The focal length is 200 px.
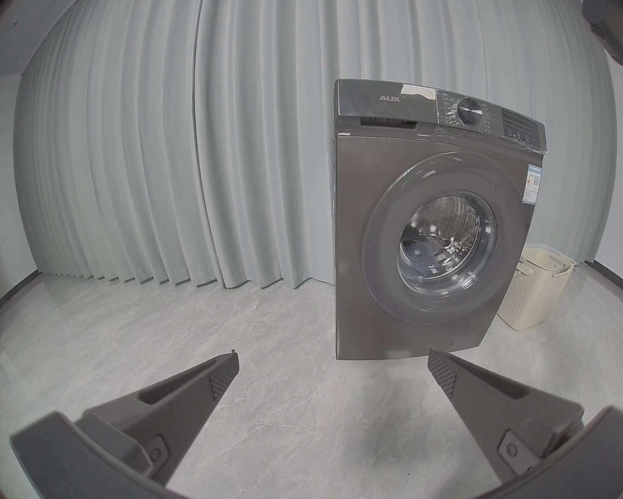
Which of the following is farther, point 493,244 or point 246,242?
point 246,242

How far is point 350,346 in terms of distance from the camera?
629mm

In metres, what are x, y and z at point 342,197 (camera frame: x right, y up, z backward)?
(0.067, 0.116, -0.435)

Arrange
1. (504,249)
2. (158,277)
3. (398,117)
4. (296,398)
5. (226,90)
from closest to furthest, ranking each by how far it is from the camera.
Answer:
(398,117) → (504,249) → (296,398) → (226,90) → (158,277)

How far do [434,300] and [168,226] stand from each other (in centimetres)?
135.9

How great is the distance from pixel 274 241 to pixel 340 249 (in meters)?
0.675

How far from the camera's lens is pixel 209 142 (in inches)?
33.28

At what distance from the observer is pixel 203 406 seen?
6.7 cm

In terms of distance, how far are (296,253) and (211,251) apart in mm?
471

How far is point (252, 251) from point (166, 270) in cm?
63.1

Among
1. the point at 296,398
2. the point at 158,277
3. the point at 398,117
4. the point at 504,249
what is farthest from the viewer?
the point at 158,277

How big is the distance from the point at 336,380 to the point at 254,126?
3.622 feet

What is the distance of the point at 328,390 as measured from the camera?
57.9 centimetres

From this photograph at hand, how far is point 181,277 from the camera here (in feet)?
3.928

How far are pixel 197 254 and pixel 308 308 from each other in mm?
722

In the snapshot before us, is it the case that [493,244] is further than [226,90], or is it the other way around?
[226,90]

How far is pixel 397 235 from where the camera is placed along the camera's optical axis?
446mm

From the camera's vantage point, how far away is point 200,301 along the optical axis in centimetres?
105.8

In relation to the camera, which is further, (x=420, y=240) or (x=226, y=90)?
(x=226, y=90)

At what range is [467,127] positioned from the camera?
1.055 feet

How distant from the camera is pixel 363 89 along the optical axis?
33.2 centimetres

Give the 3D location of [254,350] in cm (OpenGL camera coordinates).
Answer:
(-23.6, -40.7, -75.3)

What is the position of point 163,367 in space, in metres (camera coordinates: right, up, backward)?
(-0.617, -0.475, -0.646)
